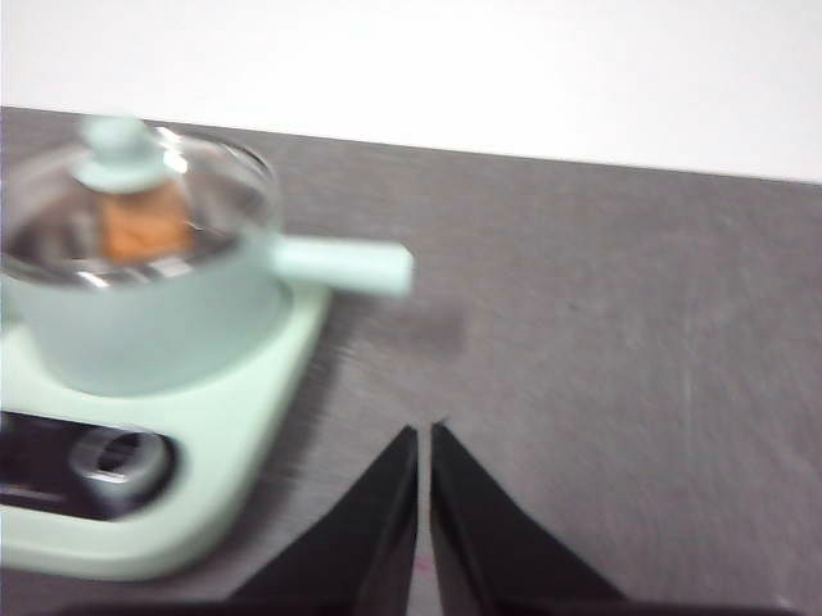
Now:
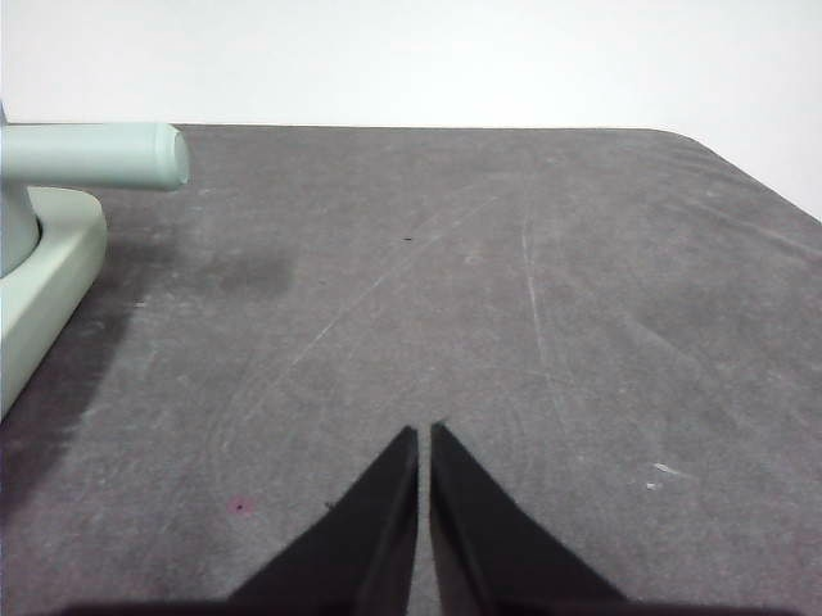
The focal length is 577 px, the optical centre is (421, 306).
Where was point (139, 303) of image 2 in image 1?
[348, 350]
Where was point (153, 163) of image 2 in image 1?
[389, 282]
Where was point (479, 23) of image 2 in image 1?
[676, 68]
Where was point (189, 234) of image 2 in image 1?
hidden
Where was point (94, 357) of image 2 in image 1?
[316, 399]
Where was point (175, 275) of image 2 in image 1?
[375, 323]
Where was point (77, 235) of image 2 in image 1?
[315, 304]
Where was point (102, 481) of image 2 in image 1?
hidden
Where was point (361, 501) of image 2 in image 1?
on the gripper
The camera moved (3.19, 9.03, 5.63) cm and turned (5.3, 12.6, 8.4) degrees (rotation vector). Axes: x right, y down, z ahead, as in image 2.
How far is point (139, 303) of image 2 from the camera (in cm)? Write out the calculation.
In image 1: (348, 350)
Lens distortion: small
With the camera's turn undone = (348, 350) rotated by (-5.3, -12.6, -8.4) degrees = (224, 429)
Disparity in y = 429 - 303 = 126 px
Pixels from centre = 429 - 306 = 123 px
Depth = (focal length × move down - pixels from centre × move ahead) / disparity = (577 × 9.03 - 123 × 5.63) / 126 = (5210.31 - 692.49) / 126 = 4517.82 / 126 = 35.9 cm
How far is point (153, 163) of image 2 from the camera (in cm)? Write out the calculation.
In image 1: (389, 282)
Lens distortion: small
With the camera's turn undone = (389, 282) rotated by (-5.3, -12.6, -8.4) degrees = (259, 350)
Disparity in y = 350 - 163 = 187 px
Pixels from centre = 350 - 306 = 44 px
Depth = (focal length × move down - pixels from centre × move ahead) / disparity = (577 × 9.03 - 44 × 5.63) / 187 = (5210.31 - 247.72) / 187 = 4962.59 / 187 = 26.5 cm
